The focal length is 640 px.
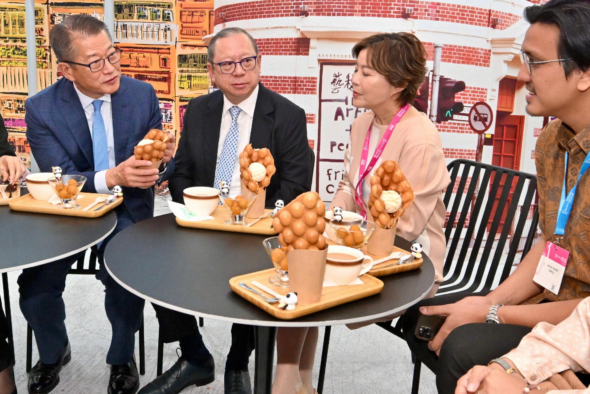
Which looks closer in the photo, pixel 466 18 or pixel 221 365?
pixel 221 365

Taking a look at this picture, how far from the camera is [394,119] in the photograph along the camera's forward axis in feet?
8.55

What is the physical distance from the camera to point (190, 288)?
1722mm

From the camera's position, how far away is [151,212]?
3101 mm

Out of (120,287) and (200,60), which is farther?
(200,60)

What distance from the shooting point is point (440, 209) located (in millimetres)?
2610

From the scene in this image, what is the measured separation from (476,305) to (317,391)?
1.14 meters

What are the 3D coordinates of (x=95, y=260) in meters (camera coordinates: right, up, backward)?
(-0.96, -0.30, -3.01)

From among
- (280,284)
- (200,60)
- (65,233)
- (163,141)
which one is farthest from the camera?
(200,60)

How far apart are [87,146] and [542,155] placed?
6.34 ft

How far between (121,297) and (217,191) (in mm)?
901

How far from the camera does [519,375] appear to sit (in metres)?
1.64

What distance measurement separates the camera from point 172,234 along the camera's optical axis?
2180mm

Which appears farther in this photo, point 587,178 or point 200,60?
point 200,60

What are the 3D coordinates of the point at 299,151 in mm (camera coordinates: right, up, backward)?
(15, 212, -2891)

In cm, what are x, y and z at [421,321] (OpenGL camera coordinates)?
(42, -41, -224)

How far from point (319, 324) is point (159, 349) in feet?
5.20

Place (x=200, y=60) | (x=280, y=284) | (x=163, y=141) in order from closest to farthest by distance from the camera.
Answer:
(x=280, y=284), (x=163, y=141), (x=200, y=60)

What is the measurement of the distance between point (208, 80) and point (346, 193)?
9.65 ft

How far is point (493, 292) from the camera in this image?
2.26 meters

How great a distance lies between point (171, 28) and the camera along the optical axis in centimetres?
525

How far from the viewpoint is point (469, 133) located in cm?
483

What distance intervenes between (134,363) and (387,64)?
1794 mm
